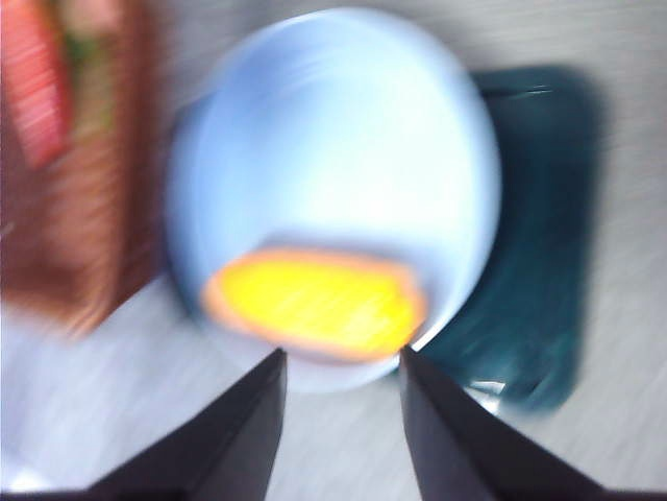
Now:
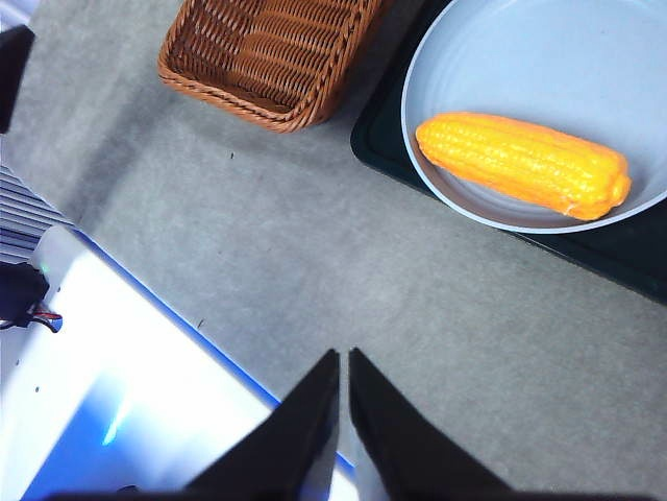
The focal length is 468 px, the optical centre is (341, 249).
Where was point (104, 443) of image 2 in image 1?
out of view
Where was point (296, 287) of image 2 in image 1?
hidden
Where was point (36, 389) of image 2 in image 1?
out of view
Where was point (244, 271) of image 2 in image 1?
hidden
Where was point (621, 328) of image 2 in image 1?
hidden
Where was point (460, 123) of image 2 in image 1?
[250, 267]
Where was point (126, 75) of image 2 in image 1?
out of view
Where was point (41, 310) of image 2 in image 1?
out of view
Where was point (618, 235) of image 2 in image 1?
[451, 335]
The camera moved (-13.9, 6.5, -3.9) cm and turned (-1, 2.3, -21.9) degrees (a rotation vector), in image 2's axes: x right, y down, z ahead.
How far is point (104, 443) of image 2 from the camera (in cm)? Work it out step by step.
In image 1: out of view, so can't triangulate
Estimated depth ≈ 42.6 cm
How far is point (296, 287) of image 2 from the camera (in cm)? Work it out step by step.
In image 1: hidden, so can't triangulate
Estimated depth ≈ 37.9 cm
